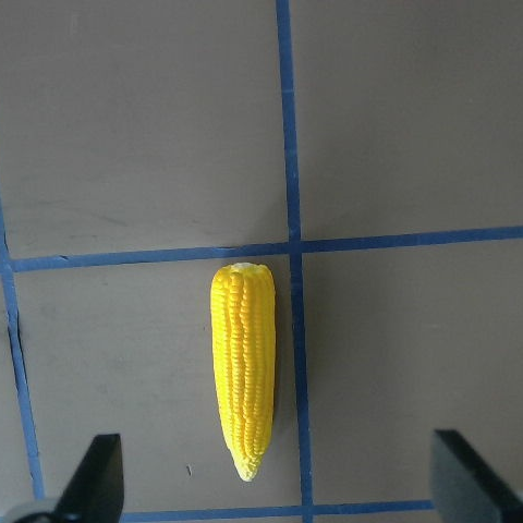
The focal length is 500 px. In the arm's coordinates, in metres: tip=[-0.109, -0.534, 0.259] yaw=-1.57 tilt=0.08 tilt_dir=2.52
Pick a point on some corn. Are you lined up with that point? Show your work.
Corn: at (243, 302)
Where the gripper would land: (263, 291)
Offset right in the image ≈ -0.015 m
Offset up in the image ≈ -0.007 m
Image right, in the arm's axes = (cos(yaw), sin(yaw)) = (cos(-1.57), sin(-1.57)) = (0.001, -1.000)
Image up, in the arm's axes = (-sin(yaw), cos(yaw)) = (1.000, 0.001)
Move = offset right × image right + offset up × image up = -0.015 × (0.001, -1.000) + (-0.007) × (1.000, 0.001) = (-0.007, 0.015) m
Target = tip + move = (-0.109, -0.534) + (-0.007, 0.015) = (-0.116, -0.519) m
Length of the move = √((-0.007)² + 0.015²) = 0.017 m
Lined up (within 0.02 m)? 0.017 < 0.02, so yes
